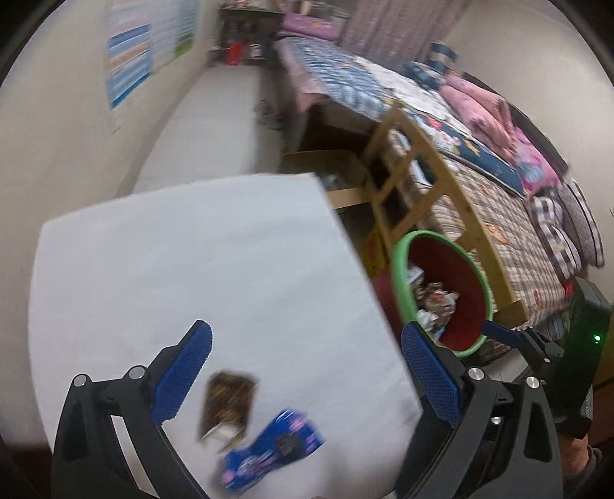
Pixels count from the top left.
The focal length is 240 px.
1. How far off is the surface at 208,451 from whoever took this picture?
6.9 inches
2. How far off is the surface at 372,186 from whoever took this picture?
33.1 inches
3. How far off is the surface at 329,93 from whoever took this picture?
25.1 inches
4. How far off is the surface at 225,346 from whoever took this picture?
9.6 inches
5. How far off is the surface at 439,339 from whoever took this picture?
17.5 inches
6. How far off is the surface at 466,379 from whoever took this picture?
2.4 inches
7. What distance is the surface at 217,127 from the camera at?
44.9 inches
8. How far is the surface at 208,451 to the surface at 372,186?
35.1 inches
